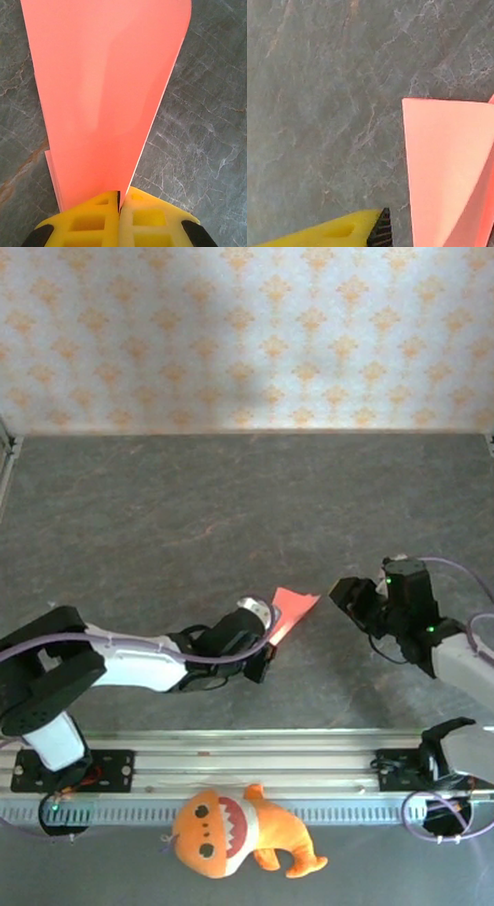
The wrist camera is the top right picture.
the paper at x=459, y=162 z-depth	20.5 centimeters
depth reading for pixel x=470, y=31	19.2 centimeters
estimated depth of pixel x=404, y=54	24.0 centimeters
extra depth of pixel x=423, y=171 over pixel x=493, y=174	4.4 centimeters
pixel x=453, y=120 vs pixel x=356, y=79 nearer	pixel x=453, y=120
